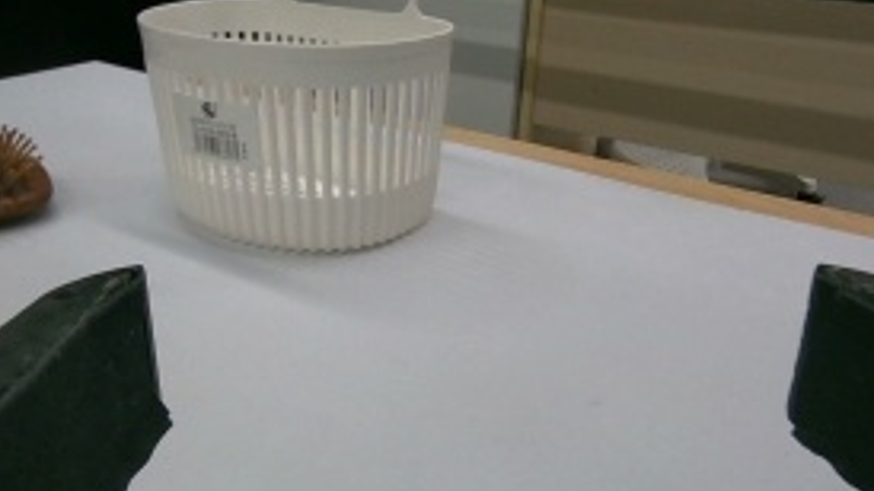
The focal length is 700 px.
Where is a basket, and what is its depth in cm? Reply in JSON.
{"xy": [291, 119], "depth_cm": 30.2}
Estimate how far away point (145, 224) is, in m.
0.359
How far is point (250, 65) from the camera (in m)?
0.289
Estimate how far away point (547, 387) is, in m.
0.249
